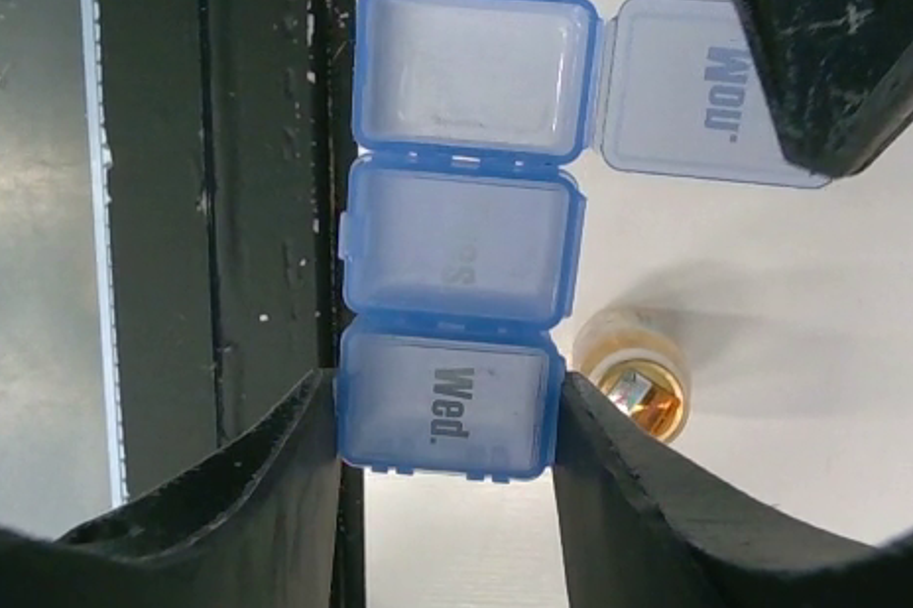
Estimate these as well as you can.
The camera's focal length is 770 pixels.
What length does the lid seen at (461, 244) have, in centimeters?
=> About 4.1cm.
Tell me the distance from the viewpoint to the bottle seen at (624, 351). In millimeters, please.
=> About 310mm.
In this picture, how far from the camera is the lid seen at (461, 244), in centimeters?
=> About 13.5cm.
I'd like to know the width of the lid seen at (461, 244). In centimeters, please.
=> About 2.6cm.
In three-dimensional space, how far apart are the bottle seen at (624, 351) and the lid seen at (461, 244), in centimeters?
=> About 19.0cm.
